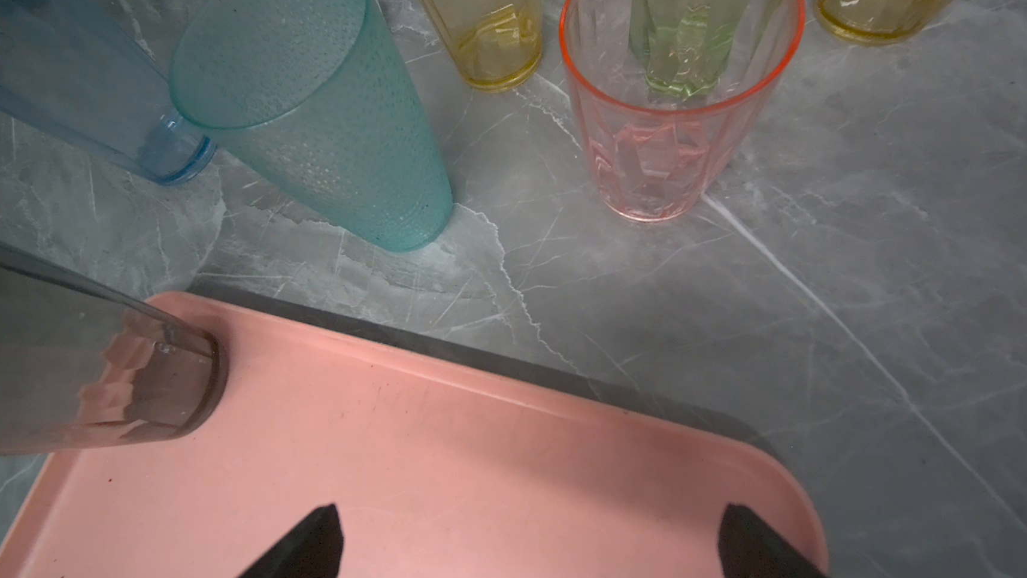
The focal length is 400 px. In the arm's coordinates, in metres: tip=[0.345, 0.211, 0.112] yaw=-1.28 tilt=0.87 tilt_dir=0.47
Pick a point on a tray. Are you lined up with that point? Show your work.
Tray: pixel (530, 507)
Where the gripper would land if lowered vertically: (565, 500)
Error right in the image ~ -0.016 m
Error up in the image ~ -0.004 m
Image right, in the arm's axes = (cos(yaw), sin(yaw)) = (cos(-1.28), sin(-1.28)) = (0.287, -0.958)
Image up, in the arm's axes = (-sin(yaw), cos(yaw)) = (0.958, 0.287)
Move = error right * image right + error up * image up = -0.016 * (0.287, -0.958) + (-0.004) * (0.958, 0.287) = (-0.008, 0.014) m
New position = tip + move = (0.345, 0.211) + (-0.008, 0.014) = (0.337, 0.225) m
Length of the move = sqrt((-0.008)**2 + 0.014**2) = 0.016 m
Lined up (within 0.02 m)? 0.016 < 0.02, so yes
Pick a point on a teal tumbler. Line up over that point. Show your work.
Teal tumbler: pixel (291, 80)
Where the gripper would land if lowered vertically: (565, 500)
Error right in the image ~ -0.109 m
Error up in the image ~ 0.166 m
Image right, in the arm's axes = (cos(yaw), sin(yaw)) = (cos(-1.28), sin(-1.28)) = (0.287, -0.958)
Image up, in the arm's axes = (-sin(yaw), cos(yaw)) = (0.958, 0.287)
Move = error right * image right + error up * image up = -0.109 * (0.287, -0.958) + 0.166 * (0.958, 0.287) = (0.128, 0.152) m
New position = tip + move = (0.345, 0.211) + (0.128, 0.152) = (0.473, 0.363) m
Length of the move = sqrt(0.128**2 + 0.152**2) = 0.199 m
Already lined up (within 0.02 m)? 0.199 >= 0.02, so no
